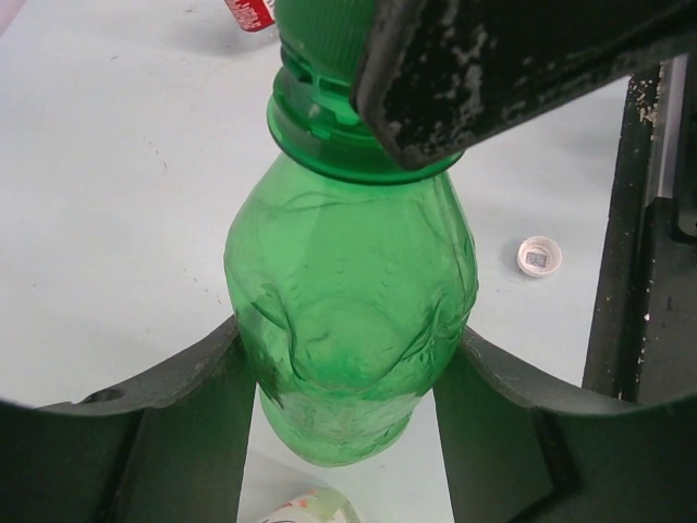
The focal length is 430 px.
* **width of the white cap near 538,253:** 3.3cm
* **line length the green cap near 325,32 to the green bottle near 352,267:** 4.2cm
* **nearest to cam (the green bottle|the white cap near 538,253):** The green bottle
